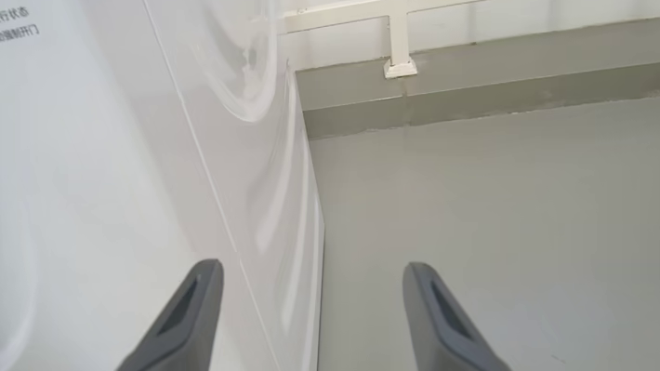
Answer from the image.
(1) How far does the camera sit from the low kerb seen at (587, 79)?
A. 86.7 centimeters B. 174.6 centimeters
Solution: A
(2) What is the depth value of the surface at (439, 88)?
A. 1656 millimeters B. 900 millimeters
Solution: B
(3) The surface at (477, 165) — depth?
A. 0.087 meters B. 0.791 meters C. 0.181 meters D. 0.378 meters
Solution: B
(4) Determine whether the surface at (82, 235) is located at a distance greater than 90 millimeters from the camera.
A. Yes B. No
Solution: A
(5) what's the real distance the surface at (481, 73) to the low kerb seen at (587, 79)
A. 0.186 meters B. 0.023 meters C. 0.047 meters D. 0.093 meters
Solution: A
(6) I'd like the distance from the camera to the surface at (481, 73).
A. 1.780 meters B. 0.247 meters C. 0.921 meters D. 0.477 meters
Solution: C
